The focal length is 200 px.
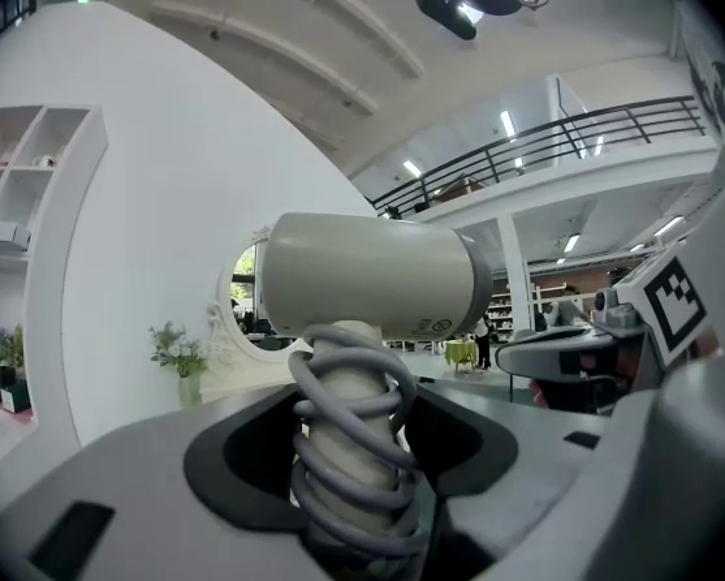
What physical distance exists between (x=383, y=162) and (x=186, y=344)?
5439mm

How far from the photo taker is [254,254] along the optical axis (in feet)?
2.781

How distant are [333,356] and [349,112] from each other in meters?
5.325

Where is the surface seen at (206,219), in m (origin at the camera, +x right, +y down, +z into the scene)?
(-0.686, -0.315, 0.696)

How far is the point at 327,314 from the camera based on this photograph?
0.275ft

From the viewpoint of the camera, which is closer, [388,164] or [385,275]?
[385,275]

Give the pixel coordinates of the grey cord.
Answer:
(344,486)

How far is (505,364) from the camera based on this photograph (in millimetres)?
150

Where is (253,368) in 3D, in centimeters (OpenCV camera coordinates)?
(-48.4, 34.8, 77.3)

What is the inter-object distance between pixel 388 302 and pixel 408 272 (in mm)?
16

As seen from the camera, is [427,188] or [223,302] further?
[427,188]

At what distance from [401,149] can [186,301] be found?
520.5 centimetres

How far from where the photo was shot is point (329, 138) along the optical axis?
4.065 m

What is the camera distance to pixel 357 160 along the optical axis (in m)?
4.239

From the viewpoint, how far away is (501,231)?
2.328 meters

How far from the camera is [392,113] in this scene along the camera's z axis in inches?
135.97

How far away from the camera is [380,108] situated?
3547mm
